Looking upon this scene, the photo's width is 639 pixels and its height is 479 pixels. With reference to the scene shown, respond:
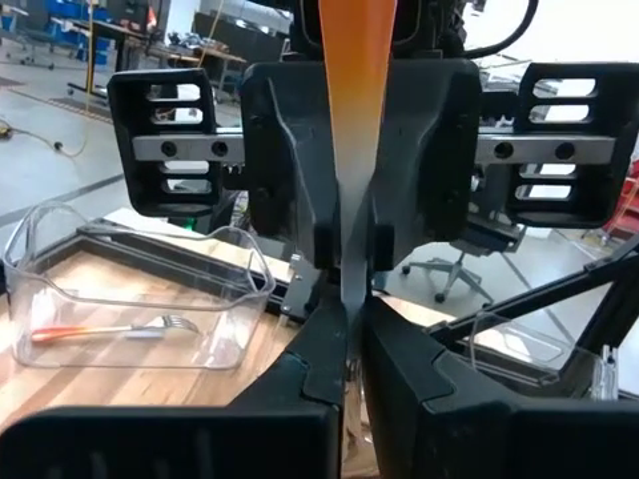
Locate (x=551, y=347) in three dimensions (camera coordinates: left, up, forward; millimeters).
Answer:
(-339, -159, 630)

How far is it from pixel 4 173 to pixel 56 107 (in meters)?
2.306

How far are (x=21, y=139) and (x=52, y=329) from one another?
3972 millimetres

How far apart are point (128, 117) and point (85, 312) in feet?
1.066

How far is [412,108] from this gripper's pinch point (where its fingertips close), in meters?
0.069

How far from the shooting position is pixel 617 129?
148mm

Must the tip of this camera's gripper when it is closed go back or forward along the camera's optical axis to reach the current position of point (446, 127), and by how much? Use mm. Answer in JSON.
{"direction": "forward", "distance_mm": 29}

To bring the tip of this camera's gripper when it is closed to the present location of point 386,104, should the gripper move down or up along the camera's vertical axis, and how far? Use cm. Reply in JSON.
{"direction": "up", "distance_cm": 6.2}

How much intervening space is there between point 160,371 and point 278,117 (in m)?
0.385

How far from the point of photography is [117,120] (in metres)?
0.162

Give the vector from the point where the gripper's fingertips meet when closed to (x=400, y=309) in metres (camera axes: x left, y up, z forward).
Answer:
(-0.125, -0.096, 0.609)

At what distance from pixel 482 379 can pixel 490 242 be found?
2.712m

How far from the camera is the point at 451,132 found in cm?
13.9

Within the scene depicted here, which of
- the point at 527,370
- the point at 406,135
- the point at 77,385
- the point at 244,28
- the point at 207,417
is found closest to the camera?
the point at 207,417

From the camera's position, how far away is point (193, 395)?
426mm

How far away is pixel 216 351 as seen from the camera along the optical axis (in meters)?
0.489

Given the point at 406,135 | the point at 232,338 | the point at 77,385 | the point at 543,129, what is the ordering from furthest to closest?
the point at 232,338, the point at 77,385, the point at 543,129, the point at 406,135

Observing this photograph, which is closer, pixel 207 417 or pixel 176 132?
pixel 207 417

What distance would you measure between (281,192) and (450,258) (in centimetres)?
360.0

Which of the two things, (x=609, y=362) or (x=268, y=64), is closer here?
(x=268, y=64)

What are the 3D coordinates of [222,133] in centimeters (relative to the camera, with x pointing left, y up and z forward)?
(3.8, 4.1, 16.8)

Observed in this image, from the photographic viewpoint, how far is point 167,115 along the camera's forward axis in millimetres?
175

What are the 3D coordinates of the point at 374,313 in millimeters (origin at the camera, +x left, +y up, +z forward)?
(-12, -16, 94)

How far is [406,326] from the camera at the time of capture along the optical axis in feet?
0.281

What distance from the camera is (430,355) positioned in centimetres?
7.3

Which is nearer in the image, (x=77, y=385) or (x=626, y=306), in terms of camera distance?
(x=77, y=385)

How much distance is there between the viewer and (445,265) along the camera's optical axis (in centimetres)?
330.7
